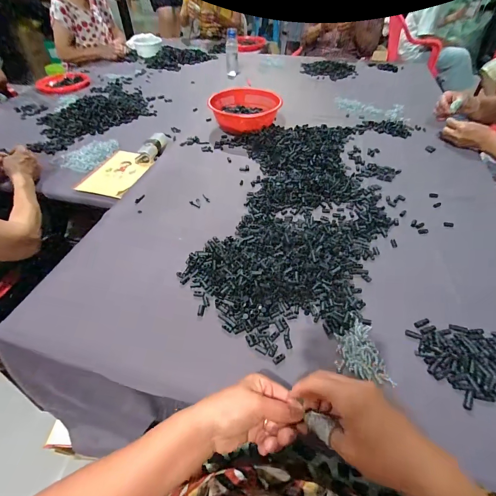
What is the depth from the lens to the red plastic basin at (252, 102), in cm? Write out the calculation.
Opposite edges: (208, 106), (282, 102)
True size parallel to the image plane ≈ 25.4 cm
Apparent size = sqrt((282 - 208)^2 + (106 - 102)^2) = 74 px
Focal length ≈ 290 px
Depth = focal length * true size / apparent size = 290 * 25.4 / 74 = 99.5 cm
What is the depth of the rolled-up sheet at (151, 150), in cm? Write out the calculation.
Opposite edges: (137, 163), (165, 134)
True size parallel to the image plane ≈ 12.3 cm
Apparent size = sqrt((165 - 137)^2 + (163 - 134)^2) = 40 px
Depth = focal length * true size / apparent size = 290 * 12.3 / 40 = 89.2 cm
